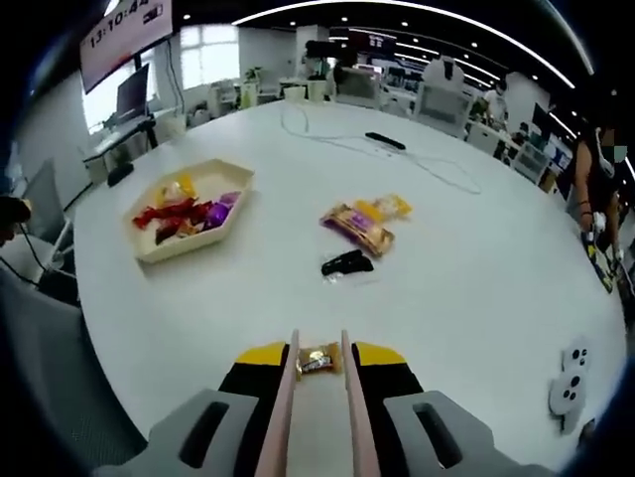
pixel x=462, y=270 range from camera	215 mm.
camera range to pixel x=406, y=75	3755 mm.
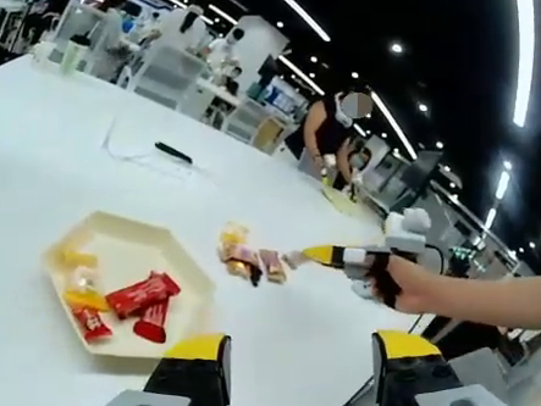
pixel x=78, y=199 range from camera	317 mm.
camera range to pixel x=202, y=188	618 mm.
